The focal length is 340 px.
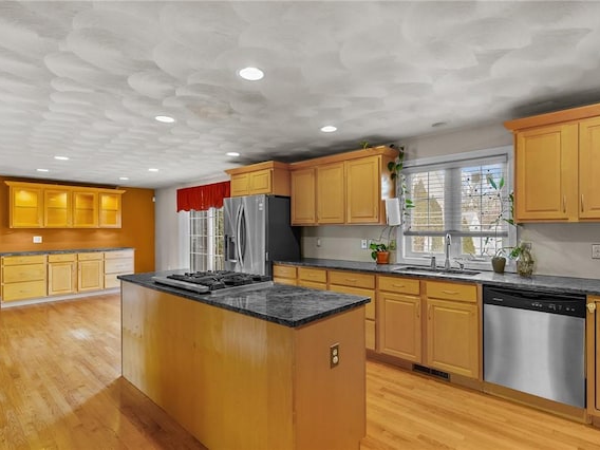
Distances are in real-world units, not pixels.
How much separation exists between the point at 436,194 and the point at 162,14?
310cm

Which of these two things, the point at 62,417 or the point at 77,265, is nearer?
the point at 62,417

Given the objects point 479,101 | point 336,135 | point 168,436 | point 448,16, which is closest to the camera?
point 448,16

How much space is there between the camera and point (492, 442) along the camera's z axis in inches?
85.7

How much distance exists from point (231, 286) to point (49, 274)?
5.65 meters

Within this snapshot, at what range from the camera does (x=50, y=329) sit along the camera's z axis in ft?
15.4

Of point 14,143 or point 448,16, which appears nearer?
point 448,16

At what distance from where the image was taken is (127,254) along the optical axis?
7.25 metres

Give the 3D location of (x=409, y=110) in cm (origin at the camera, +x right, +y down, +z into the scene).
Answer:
(95, -100, 299)

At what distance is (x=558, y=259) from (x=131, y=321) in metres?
3.75

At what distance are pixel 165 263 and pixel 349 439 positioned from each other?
6.82m

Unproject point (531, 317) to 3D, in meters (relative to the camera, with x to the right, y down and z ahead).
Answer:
(1.73, 0.69, 2.55)

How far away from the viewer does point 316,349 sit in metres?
1.74

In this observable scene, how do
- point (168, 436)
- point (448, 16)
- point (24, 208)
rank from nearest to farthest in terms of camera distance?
point (448, 16) → point (168, 436) → point (24, 208)

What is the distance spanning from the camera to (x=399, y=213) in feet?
12.5

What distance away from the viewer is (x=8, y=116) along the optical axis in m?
3.03

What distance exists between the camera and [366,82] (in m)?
2.44

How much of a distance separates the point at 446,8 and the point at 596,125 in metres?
1.75

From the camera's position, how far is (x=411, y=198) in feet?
12.9

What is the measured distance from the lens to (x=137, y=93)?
259cm

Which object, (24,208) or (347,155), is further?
(24,208)

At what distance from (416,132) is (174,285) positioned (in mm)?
2828

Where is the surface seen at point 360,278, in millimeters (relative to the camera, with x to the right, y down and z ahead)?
(633, 556, 3572)
